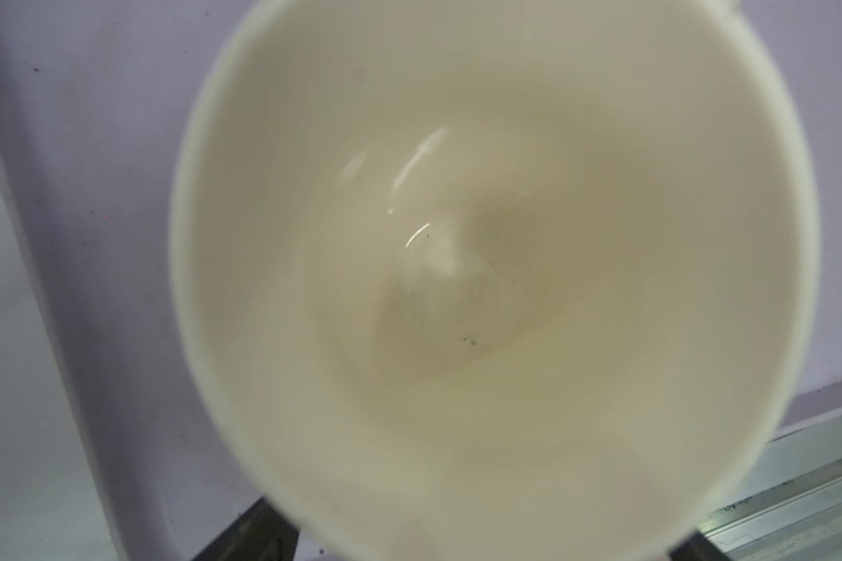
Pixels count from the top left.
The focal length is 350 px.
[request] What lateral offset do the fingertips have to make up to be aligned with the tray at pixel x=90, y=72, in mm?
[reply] With respect to the gripper tips, the lateral displacement of the tray is 135 millimeters left.
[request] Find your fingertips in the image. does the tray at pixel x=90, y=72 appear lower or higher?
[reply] In the image, the tray at pixel x=90, y=72 appears higher than the fingertips.
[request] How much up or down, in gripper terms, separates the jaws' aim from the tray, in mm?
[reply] The vertical component of the tray's offset from the gripper axis, in the wrist image, is 101 millimeters up.
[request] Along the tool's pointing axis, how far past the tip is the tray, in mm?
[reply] Only counting the approach direction, the tray is forward of the fingertip plane by 91 millimeters.
